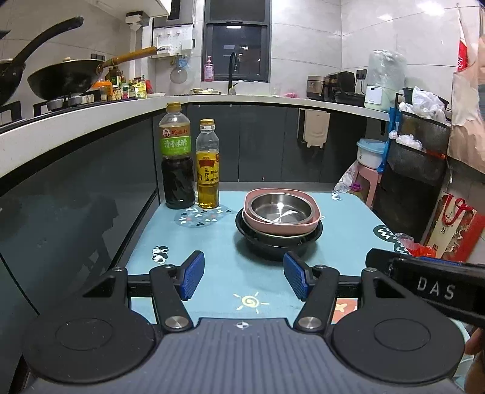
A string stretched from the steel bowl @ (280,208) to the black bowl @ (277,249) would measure 109 mm.
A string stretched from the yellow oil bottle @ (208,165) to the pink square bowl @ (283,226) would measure 231 mm.
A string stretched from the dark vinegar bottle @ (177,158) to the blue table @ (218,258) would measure 236 mm.
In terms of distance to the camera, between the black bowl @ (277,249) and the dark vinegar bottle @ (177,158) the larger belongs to the dark vinegar bottle.
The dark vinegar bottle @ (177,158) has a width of 67 mm.
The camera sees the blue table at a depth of 382 mm.
